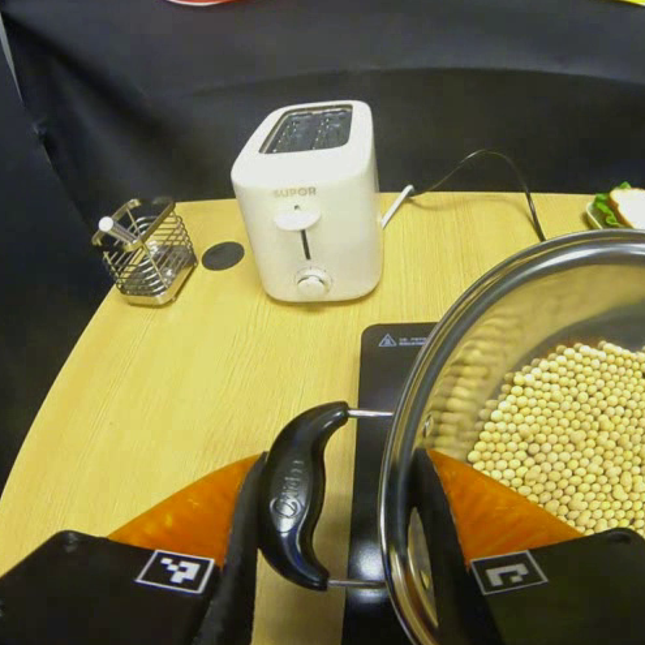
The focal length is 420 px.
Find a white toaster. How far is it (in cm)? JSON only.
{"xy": [304, 167], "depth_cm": 31.5}
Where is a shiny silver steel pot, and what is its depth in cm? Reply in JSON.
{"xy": [635, 288], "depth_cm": 20.0}
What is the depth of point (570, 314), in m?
0.209
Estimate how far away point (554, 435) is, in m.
0.180
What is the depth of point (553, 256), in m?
0.187
